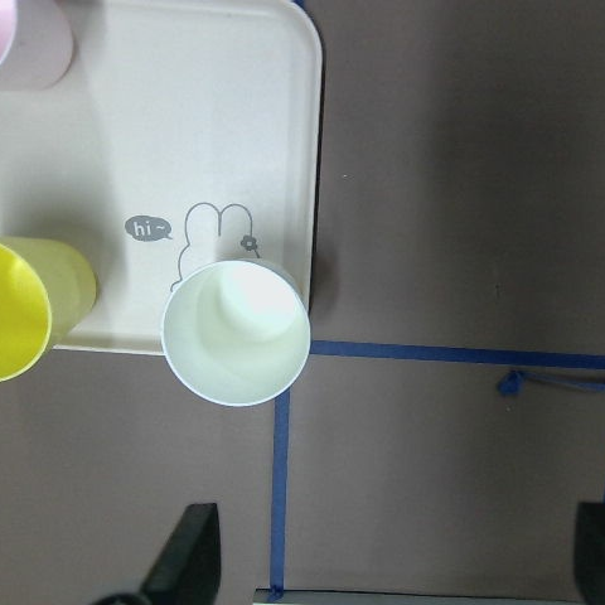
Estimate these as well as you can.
Aligning with the IKEA cup at <235, 322>. Lateral correction? Vertical correction (inches)? Answer: 3.7 inches left, 0.8 inches up.
From the fingertips, how far forward (along the gripper axis) is the IKEA cup at <235, 322> (inches)? Answer: 8.9 inches.
